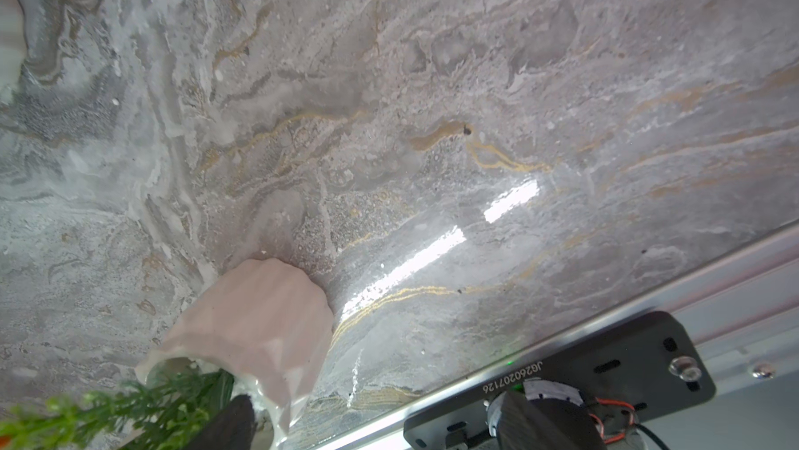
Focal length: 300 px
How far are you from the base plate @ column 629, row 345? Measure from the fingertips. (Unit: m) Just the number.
0.177

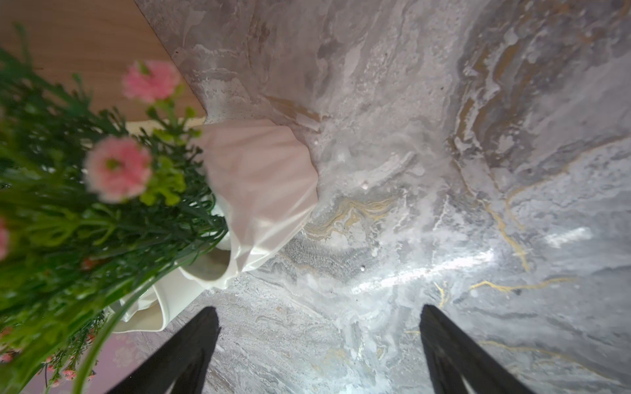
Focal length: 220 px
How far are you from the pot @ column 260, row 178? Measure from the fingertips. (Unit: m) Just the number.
0.069

